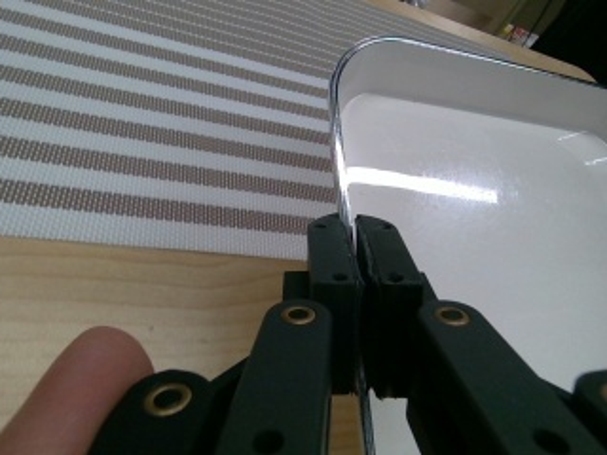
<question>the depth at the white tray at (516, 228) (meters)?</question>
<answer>The white tray at (516, 228) sits about 0.17 meters away.</answer>
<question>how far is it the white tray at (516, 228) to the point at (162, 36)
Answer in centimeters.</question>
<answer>It comes to 23 centimeters.</answer>
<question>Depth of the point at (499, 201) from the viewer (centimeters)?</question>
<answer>About 17 centimeters.</answer>
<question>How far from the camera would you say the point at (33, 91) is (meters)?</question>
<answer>About 0.19 meters.</answer>
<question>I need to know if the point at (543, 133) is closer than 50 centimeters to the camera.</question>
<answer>Yes.</answer>
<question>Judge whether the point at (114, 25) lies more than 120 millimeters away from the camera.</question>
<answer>Yes.</answer>
